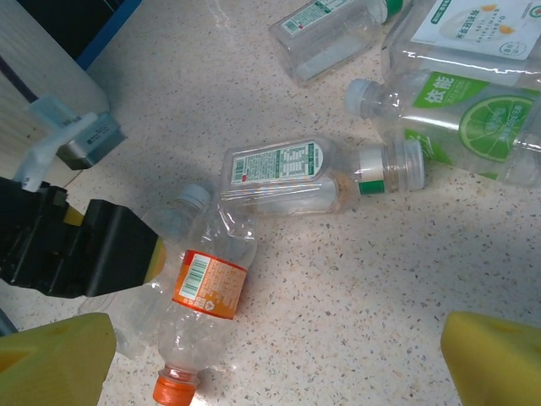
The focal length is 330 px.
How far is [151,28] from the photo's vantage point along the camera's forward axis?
0.549 metres

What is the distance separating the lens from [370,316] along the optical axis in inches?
9.79

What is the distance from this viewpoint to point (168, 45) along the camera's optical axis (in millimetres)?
507

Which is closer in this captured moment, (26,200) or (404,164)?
(26,200)

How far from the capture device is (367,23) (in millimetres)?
332

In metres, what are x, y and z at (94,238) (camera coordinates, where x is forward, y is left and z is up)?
(0.203, 0.110, -0.020)

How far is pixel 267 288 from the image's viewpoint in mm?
287

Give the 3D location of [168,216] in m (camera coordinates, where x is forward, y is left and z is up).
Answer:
(0.301, 0.094, -0.009)

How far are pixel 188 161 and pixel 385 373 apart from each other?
290mm

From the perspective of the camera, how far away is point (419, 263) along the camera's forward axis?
0.830 feet

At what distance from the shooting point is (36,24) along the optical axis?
1.307 ft

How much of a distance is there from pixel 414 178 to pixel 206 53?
0.352 meters

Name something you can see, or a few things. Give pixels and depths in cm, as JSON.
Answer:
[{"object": "green-labelled bottle", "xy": [296, 173], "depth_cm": 25.7}]

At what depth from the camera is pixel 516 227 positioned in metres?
0.240

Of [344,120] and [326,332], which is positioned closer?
[326,332]

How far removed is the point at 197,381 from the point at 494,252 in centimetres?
24.1

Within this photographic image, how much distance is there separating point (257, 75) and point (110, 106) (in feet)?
0.787

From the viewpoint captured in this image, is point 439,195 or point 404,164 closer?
point 404,164
